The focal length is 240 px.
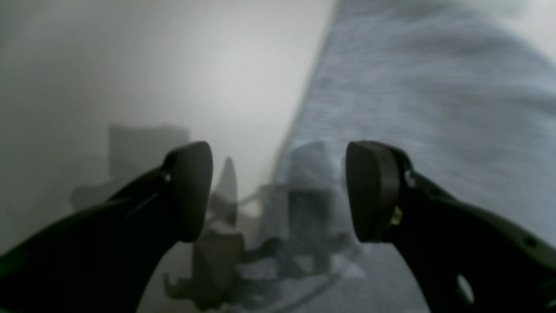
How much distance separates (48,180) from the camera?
153 millimetres

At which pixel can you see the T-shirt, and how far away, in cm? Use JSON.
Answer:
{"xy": [435, 87], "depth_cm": 15.4}

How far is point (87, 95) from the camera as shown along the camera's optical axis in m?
0.149

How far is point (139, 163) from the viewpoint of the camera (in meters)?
0.152

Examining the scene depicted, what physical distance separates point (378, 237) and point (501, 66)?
0.160m

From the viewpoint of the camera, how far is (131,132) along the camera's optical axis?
150 mm

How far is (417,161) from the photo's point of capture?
6.13 inches

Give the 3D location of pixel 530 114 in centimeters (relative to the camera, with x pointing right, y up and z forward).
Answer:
(16.5, 3.0, 15.4)

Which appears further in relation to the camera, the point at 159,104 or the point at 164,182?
the point at 159,104

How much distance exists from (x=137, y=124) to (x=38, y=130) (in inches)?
2.64

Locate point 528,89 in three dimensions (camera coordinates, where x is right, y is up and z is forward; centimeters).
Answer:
(16.4, 4.6, 15.4)

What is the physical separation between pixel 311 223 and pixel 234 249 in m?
0.054

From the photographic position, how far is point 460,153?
0.512 feet

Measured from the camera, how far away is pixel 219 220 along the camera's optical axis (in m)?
0.156

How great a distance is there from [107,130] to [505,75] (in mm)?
263

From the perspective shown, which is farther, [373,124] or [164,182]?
[373,124]

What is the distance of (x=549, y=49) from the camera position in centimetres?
15.2
